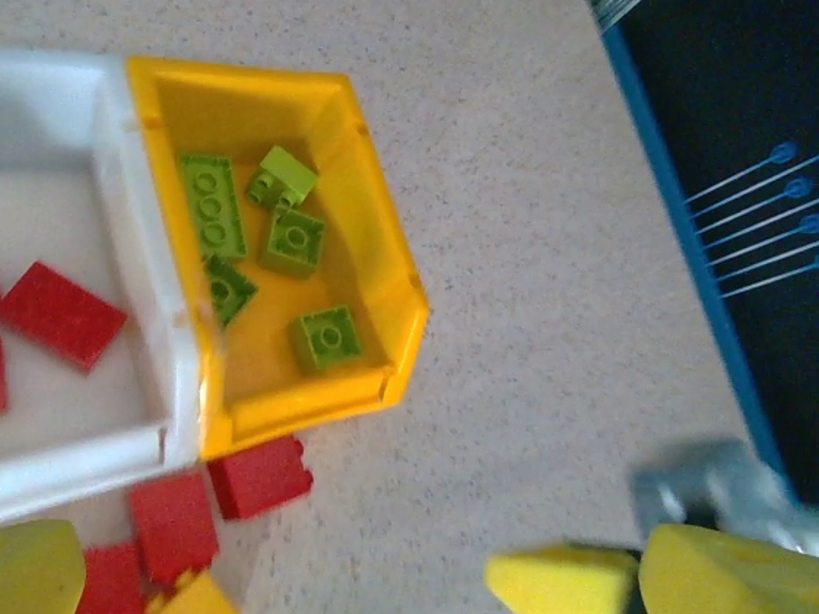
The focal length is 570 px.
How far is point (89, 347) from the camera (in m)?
0.263
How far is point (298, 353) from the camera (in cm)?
32.5
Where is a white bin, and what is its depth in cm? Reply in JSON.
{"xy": [32, 482], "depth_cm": 22.3}
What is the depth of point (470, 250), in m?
0.428
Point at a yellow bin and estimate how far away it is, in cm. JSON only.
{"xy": [381, 288], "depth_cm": 30.7}
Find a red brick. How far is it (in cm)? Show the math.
Pixel: (257, 474)
Edge pixels: (251, 449), (271, 507)
Span in pixels = sqrt((271 - 251)^2 + (507 - 449)^2) = 61 px
True span: about 2.9 cm
Distance = focal length * true span / span in pixels = 570 * 2.9 / 61 = 27.1 cm
